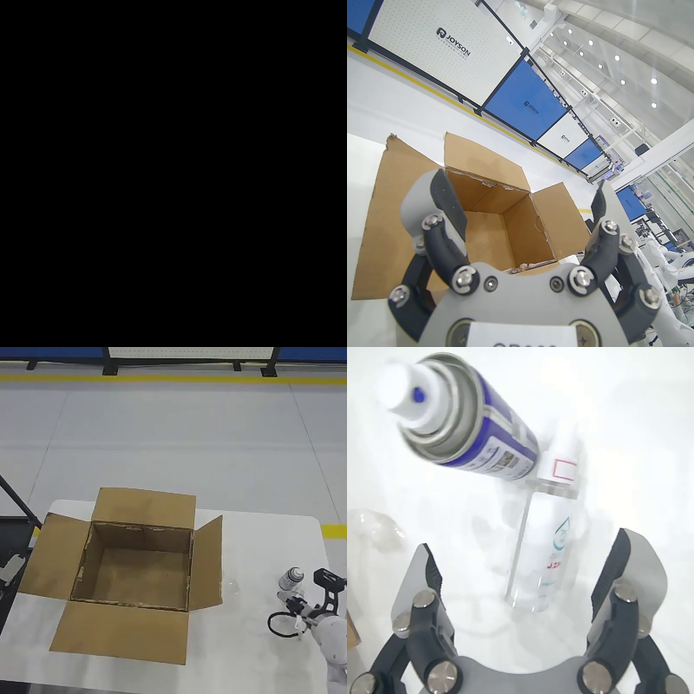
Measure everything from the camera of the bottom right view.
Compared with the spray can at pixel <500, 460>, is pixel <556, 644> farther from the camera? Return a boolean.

True

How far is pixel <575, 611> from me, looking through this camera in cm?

~18.3 centimetres

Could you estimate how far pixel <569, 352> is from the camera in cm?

~15.5 centimetres

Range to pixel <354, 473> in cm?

~24.3 centimetres

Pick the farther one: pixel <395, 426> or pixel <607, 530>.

Pixel <395, 426>

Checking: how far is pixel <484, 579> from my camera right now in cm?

~20.9 centimetres

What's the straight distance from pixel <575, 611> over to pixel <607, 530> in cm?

~7.9 centimetres

